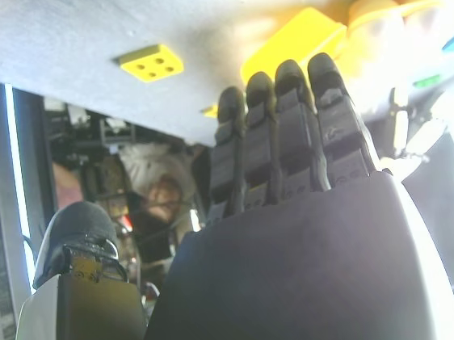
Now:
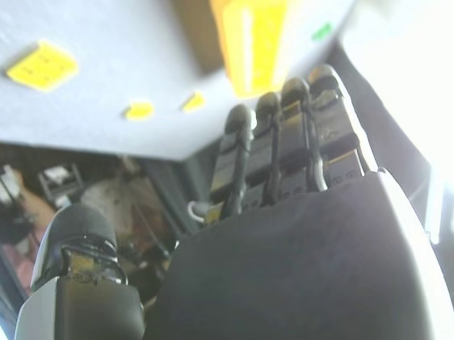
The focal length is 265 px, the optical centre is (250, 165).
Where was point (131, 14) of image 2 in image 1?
[253, 38]
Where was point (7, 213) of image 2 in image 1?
[63, 146]
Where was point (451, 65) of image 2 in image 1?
out of view
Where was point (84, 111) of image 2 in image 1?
[170, 103]
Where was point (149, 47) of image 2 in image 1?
hidden
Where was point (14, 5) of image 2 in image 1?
[153, 10]
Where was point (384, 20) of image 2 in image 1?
out of view
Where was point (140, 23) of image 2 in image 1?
[258, 45]
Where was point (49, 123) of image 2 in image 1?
[136, 106]
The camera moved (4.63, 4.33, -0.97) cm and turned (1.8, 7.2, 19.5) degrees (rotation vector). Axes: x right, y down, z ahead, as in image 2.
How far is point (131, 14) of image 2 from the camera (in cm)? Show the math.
In image 1: (253, 38)
Lens distortion: small
Corrected for the turn = (253, 38) rotated by (-1.8, -7.2, -19.5) degrees = (179, 58)
Parallax in x = 179 − 131 = 48 px
Pixels from centre = 179 − 250 = -71 px
Depth = (focal length × move right − pixels from centre × move ahead) / parallax = (265 × 4.63 − (-71) × (-0.97)) / 48 = (1226.95 − 68.87) / 48 = 1158.08 / 48 = 24.1 cm
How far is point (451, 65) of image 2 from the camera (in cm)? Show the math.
In image 1: out of view, so can't triangulate
Depth ≈ 45.1 cm
